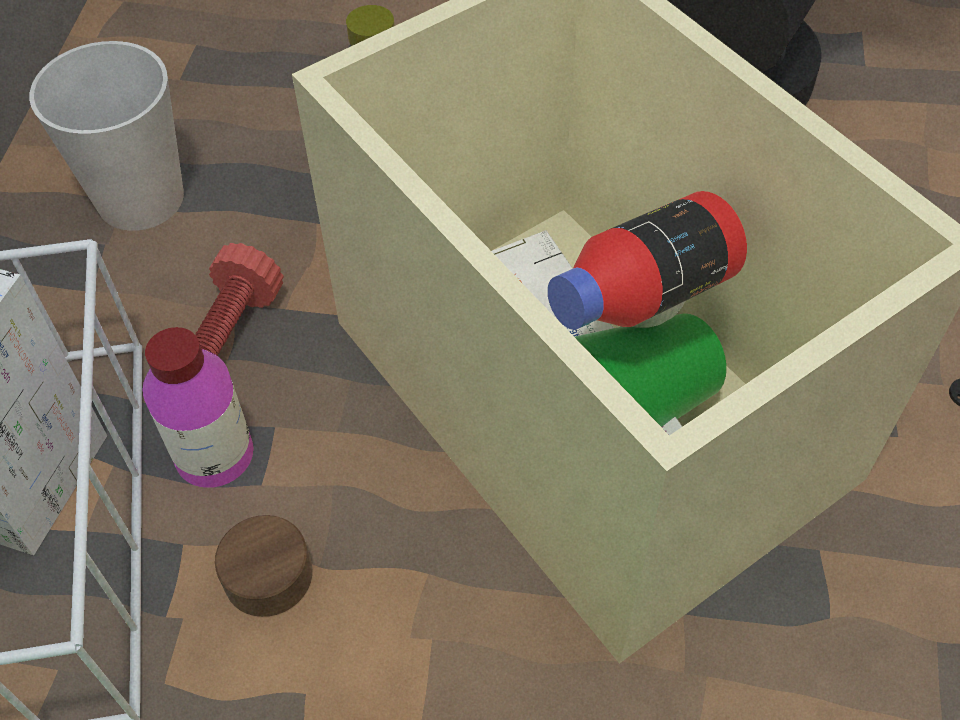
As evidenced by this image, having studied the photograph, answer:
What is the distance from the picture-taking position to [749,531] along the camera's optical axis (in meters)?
0.617

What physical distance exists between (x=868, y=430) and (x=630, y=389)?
132 millimetres

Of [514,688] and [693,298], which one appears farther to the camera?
[693,298]

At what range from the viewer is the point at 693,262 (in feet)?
1.981

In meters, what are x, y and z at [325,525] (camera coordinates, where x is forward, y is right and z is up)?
(0.695, -0.095, -0.101)

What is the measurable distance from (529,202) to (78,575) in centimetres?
40.2

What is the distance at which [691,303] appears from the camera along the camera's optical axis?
75.3 cm

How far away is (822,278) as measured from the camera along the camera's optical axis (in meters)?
0.625

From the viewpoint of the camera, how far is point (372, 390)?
2.467 feet

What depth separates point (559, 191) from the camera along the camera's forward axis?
818 millimetres

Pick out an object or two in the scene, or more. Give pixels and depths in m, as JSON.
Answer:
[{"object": "bottle", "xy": [196, 409], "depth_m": 0.646}, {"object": "cup", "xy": [122, 154], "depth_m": 0.762}]

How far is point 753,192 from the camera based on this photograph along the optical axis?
0.638m

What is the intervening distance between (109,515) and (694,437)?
1.302 ft

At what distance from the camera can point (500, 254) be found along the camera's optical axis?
0.765m

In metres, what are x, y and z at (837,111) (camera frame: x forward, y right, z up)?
(0.899, 0.283, 0.197)

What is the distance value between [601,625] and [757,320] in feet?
0.691

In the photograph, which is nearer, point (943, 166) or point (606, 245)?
point (606, 245)

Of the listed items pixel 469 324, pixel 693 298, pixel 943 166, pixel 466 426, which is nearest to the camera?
pixel 469 324
